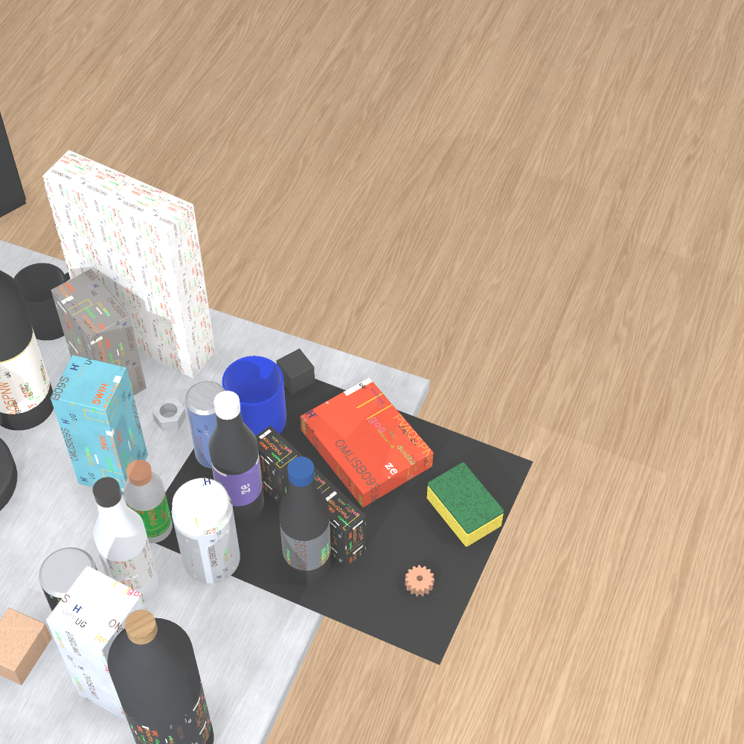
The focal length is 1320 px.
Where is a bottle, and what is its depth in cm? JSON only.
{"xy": [236, 457], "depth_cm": 160.0}
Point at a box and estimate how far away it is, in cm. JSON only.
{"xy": [97, 325], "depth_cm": 170.2}
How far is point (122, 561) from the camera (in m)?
1.554
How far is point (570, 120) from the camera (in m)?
3.113
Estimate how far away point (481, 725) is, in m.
2.233
